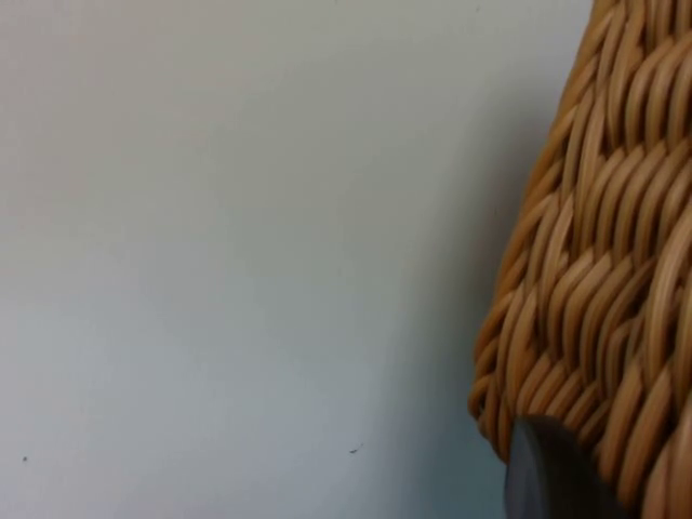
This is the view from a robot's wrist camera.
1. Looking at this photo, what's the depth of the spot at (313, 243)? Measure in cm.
about 20.6 cm
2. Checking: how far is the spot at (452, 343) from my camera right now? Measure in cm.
about 25.2 cm
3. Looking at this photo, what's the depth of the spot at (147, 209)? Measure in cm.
about 17.2 cm
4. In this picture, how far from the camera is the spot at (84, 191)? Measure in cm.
about 16.3 cm
